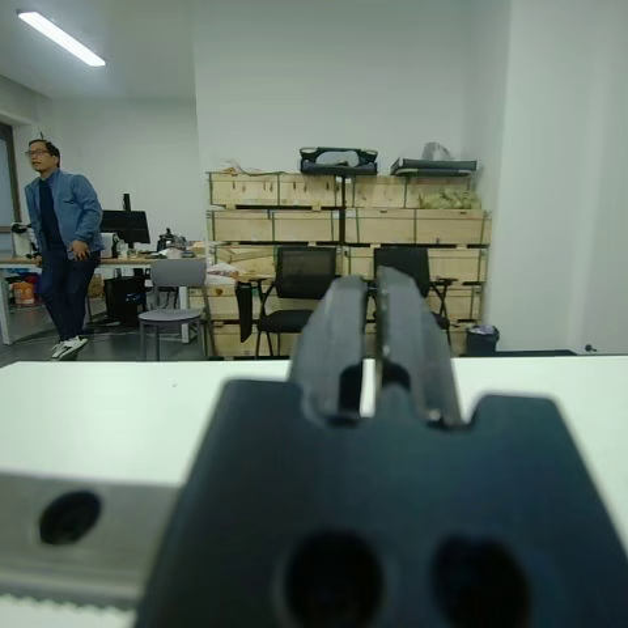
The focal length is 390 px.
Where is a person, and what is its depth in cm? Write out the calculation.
Pixel: (63, 262)
Opposite edges: (39, 250), (101, 240)
Size in pixels = √((101 − 39)² + (250 − 240)²) = 63 px
Physical size ≈ 46.5 cm
Depth = focal length × physical size / size in pixels = 390 × 46.5 / 63 = 287.9 cm
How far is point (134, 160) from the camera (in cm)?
485.8
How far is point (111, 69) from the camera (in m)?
4.317
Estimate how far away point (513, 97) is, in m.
2.539
